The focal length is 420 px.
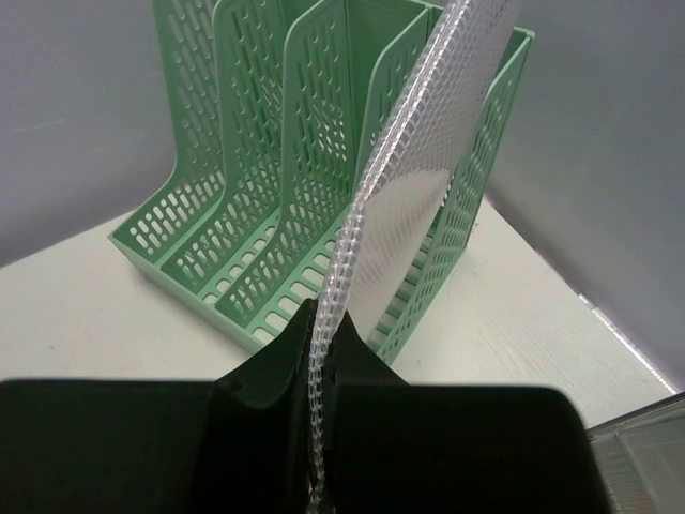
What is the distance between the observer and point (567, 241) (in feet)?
1.577

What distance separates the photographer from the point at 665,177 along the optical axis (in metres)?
0.348

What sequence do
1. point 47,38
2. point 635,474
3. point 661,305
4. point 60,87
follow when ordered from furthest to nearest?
1. point 60,87
2. point 47,38
3. point 661,305
4. point 635,474

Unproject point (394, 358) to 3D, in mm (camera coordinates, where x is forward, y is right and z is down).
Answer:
(448, 55, 101)

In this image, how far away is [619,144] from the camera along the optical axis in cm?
37.2

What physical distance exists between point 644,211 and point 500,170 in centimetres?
18.5

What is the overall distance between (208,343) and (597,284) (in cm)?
44.7

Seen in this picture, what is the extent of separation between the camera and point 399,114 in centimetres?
11.1

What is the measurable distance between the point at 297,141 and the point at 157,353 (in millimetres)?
289

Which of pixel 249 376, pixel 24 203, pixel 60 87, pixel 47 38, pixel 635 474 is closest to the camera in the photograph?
pixel 249 376

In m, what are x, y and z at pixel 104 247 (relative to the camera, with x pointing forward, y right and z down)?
(0.563, -0.323, -0.021)

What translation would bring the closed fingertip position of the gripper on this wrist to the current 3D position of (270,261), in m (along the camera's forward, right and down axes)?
(0.331, -0.077, -0.018)

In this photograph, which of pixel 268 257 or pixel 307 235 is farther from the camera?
pixel 307 235

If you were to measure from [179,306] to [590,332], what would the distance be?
47.4cm

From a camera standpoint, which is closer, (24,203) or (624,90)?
(624,90)

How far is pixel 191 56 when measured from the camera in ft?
1.400

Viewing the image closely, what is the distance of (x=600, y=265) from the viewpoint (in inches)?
17.73

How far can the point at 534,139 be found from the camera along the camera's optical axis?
458 mm

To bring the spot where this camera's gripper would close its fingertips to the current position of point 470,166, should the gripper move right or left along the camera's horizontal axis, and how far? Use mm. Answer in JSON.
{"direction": "right", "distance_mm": 104}

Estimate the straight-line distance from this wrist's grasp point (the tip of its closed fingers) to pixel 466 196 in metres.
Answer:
0.252

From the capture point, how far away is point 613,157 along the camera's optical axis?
38.2 centimetres

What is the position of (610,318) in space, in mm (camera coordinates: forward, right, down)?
(467, 301, 62)

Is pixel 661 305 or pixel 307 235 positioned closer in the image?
pixel 661 305

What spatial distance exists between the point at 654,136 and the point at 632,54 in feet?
0.225

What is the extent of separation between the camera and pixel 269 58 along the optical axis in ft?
1.386

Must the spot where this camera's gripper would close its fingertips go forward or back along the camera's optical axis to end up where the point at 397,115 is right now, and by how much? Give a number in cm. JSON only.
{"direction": "back", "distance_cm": 3.8}

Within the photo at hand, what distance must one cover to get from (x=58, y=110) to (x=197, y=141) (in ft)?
0.552
